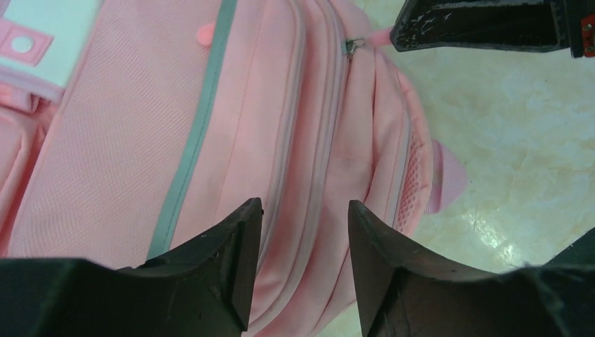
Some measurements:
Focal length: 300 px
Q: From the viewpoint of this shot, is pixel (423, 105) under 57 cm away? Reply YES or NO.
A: YES
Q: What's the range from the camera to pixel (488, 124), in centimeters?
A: around 25.3 cm
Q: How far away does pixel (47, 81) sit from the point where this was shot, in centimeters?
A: around 19.4 cm
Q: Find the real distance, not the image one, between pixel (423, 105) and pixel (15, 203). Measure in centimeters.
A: around 30.2 cm
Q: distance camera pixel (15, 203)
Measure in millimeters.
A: around 183 mm
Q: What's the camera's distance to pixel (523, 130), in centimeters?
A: around 24.7 cm
